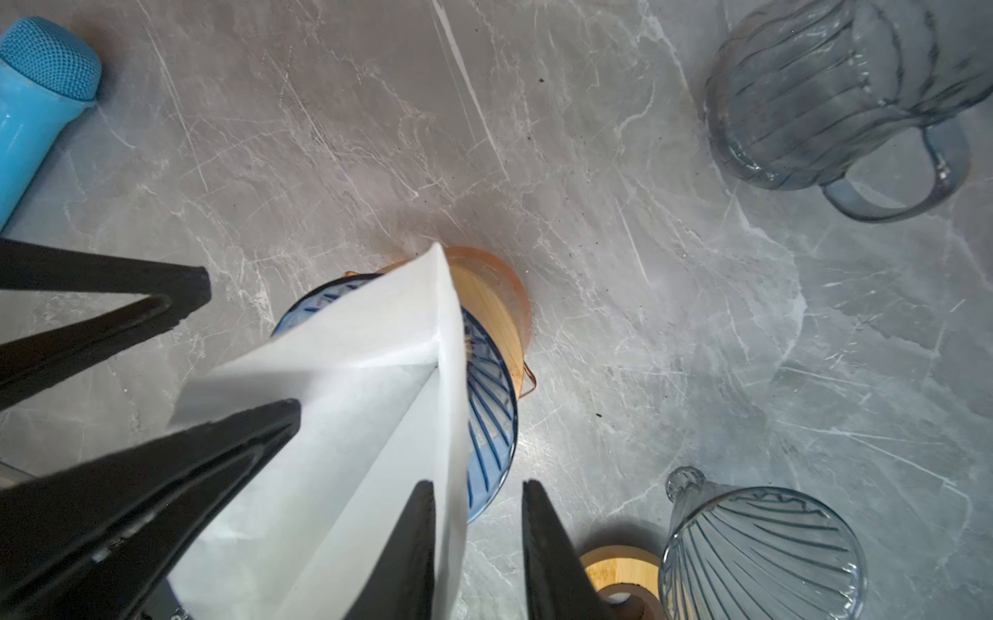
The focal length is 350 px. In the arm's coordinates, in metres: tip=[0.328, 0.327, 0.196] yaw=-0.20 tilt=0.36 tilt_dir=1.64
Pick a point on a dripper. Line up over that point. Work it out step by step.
Dripper: at (492, 408)
Going straight down, the gripper lands at: (489, 441)
Offset right in the picture ~ 0.002 m
Offset up in the picture ~ 0.012 m
Picture right, in the arm's axes = (cos(yaw), sin(yaw)) = (cos(-0.20), sin(-0.20)) = (0.980, -0.199)
Picture up, in the arm's axes = (-sin(yaw), cos(yaw)) = (0.199, 0.980)
Move = offset right * picture right + offset up * picture up = 0.002 * (0.980, -0.199) + 0.012 * (0.199, 0.980) = (0.004, 0.011) m
Target = tip + move = (0.328, 0.327) + (0.004, 0.011) = (0.332, 0.338) m
Distance to move = sqrt(0.004**2 + 0.011**2) = 0.012 m
Already lined up (within 0.02 m)? 0.012 < 0.02, so yes
